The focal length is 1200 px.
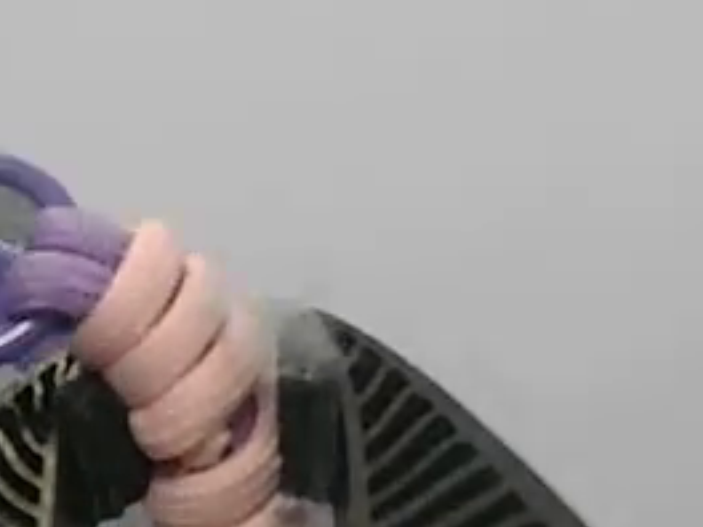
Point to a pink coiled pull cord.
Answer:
(198,405)

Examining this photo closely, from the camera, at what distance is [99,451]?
11.7 cm

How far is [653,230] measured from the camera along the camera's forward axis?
0.474 m

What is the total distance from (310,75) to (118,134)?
0.096m

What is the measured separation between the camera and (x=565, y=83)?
46.2 cm

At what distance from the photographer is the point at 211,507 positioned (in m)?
0.120

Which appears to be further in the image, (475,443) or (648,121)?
(648,121)

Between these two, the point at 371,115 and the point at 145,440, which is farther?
the point at 371,115

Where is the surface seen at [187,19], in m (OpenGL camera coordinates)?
(-0.069, 0.102, -0.497)

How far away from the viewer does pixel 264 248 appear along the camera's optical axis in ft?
1.721

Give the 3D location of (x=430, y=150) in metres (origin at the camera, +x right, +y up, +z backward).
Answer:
(0.032, 0.046, -0.487)

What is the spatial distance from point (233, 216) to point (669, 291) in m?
0.184

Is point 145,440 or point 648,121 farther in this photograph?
point 648,121

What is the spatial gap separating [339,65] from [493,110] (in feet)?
0.215

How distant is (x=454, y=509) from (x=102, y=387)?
0.123 feet

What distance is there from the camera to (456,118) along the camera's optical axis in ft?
1.570

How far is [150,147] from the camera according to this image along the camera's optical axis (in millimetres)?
524

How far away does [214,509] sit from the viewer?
0.394 ft
